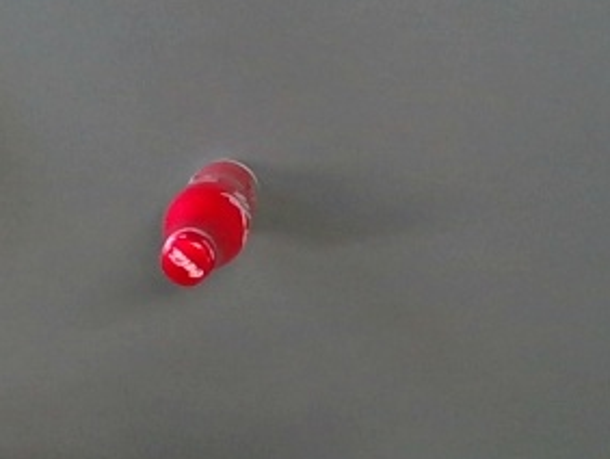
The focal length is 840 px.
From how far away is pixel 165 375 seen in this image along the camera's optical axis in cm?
64.2

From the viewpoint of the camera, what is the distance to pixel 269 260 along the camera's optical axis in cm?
62.3

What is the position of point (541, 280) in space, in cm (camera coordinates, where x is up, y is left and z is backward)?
(-3.9, -17.9, -62.7)

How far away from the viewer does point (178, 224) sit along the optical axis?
0.480 m

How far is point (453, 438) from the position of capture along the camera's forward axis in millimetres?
655

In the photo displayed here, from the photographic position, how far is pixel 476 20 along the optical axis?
23.06 inches

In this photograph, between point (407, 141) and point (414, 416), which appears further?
point (414, 416)

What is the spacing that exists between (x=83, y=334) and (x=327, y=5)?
30.4 cm

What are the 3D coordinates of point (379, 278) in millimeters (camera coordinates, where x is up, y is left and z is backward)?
(-37, -56, -627)

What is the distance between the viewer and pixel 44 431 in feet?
2.139

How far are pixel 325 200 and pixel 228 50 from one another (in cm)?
12.7

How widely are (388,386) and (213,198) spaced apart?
0.751 ft

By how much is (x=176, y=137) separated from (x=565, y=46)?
0.285m

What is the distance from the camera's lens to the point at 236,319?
0.633 m

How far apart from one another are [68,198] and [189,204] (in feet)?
0.503

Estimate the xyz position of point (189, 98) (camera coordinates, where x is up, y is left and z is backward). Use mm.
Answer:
(93, 82, -597)

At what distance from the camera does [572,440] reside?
25.83 inches

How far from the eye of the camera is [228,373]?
64.2 centimetres

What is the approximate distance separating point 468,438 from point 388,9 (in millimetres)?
334

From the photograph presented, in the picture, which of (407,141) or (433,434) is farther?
(433,434)

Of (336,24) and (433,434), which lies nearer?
(336,24)
